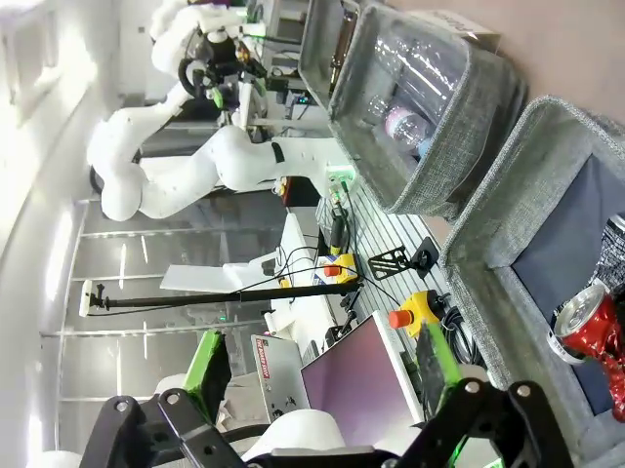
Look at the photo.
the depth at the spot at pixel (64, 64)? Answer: 120.3 in
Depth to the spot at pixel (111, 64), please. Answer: 170.5 in
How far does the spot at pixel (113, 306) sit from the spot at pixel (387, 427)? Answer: 25.6 in
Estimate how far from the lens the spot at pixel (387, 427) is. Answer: 28.5 in
